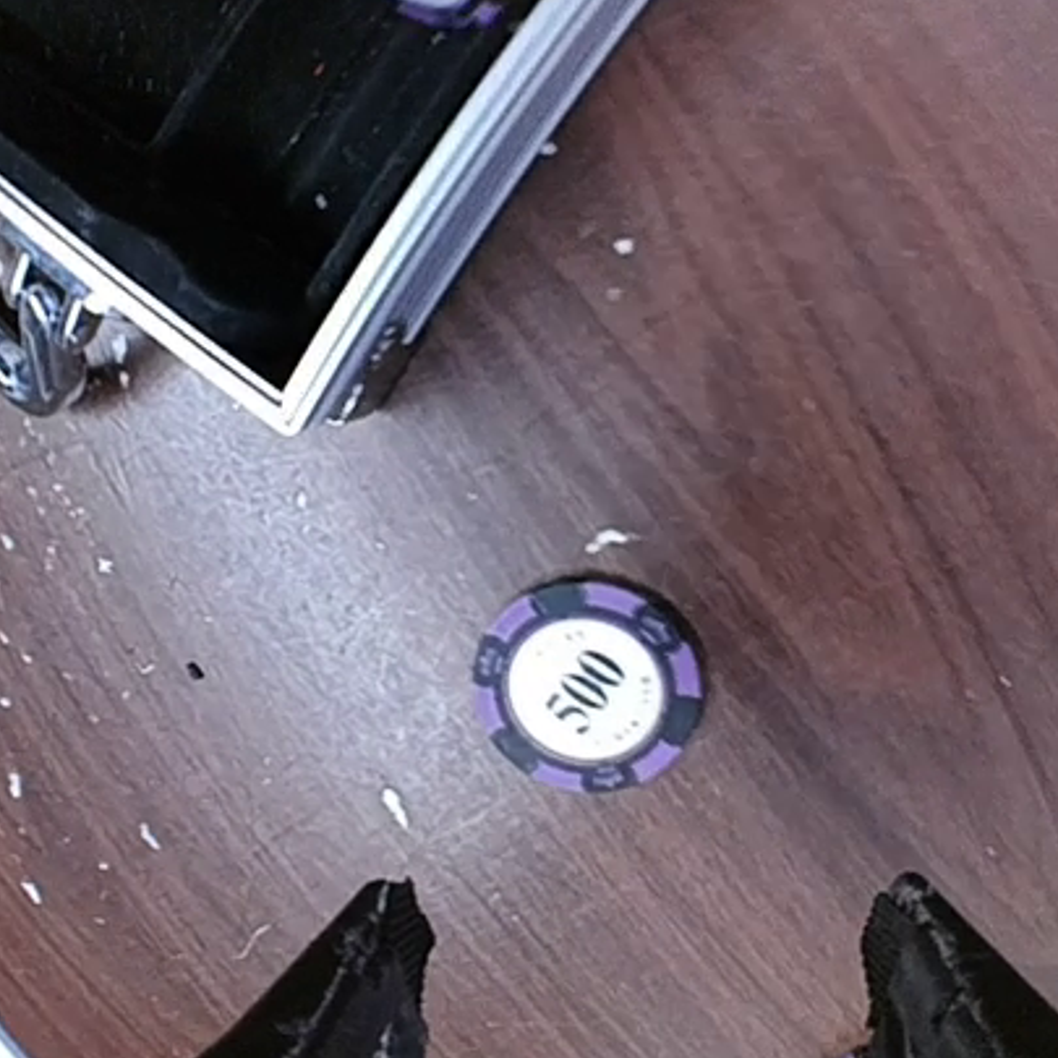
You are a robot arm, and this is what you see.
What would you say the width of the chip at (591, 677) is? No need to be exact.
4 cm
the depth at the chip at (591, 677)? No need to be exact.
15 cm
